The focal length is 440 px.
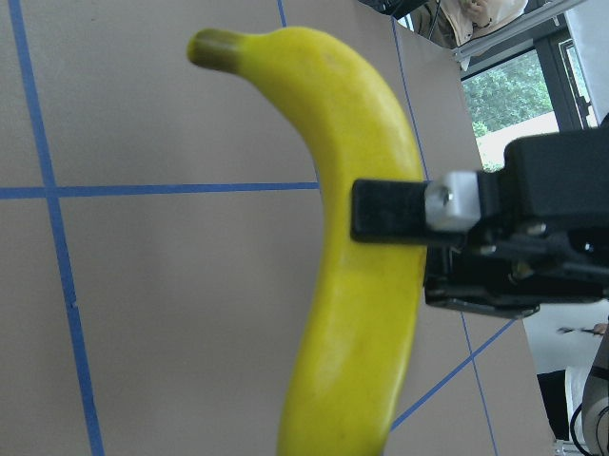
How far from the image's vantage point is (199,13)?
581 mm

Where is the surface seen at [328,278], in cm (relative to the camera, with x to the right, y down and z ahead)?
(1.2, 2.4, 21.3)

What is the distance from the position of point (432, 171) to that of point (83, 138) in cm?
79.7

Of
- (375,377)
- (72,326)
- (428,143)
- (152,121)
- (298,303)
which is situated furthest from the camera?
(428,143)

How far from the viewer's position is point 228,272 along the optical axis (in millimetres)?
527

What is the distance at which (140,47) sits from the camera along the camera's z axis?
50.1cm

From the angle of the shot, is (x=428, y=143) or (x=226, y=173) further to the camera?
(x=428, y=143)

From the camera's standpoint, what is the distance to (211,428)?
1.524 feet

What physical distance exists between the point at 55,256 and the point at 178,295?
0.417 feet

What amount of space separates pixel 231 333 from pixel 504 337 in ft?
2.929

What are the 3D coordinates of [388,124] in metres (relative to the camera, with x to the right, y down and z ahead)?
(0.041, -0.051, 0.214)

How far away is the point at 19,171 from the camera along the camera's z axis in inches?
14.97

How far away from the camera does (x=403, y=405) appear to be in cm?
74.0

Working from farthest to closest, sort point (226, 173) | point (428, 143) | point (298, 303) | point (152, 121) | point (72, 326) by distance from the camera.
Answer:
point (428, 143) → point (298, 303) → point (226, 173) → point (152, 121) → point (72, 326)

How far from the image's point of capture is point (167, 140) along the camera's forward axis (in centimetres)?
50.2

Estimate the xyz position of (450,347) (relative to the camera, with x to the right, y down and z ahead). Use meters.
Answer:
(0.301, 0.243, 0.912)

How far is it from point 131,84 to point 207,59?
284 millimetres

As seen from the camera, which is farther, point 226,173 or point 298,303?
point 298,303

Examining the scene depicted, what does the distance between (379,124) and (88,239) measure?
317mm

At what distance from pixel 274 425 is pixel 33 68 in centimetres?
45.6

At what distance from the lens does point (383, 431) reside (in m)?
0.207

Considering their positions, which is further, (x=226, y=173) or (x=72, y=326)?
(x=226, y=173)

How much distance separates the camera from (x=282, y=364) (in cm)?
55.8
